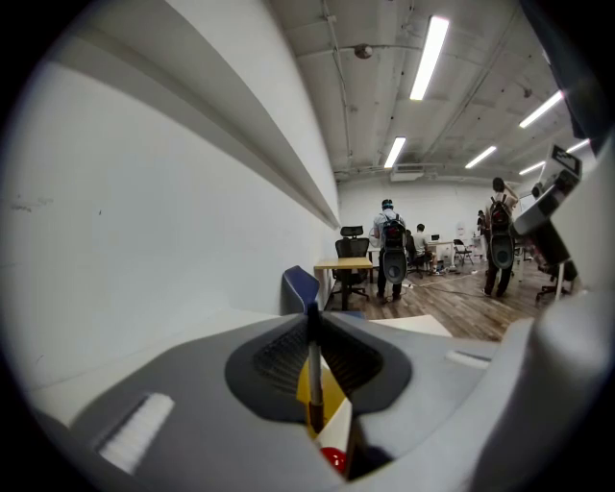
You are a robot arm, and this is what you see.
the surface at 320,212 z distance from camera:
2.161 meters.
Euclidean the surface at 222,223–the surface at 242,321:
0.321 meters.
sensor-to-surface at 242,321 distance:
0.345 meters.
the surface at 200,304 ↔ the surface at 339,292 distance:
2.326 meters.
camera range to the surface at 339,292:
2.399 meters.
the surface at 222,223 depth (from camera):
0.447 meters.
